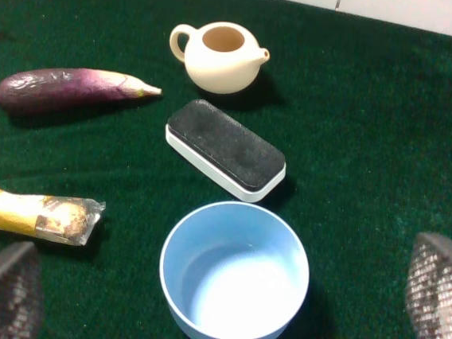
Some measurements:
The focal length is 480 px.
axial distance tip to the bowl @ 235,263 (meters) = 0.253
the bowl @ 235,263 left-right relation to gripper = right
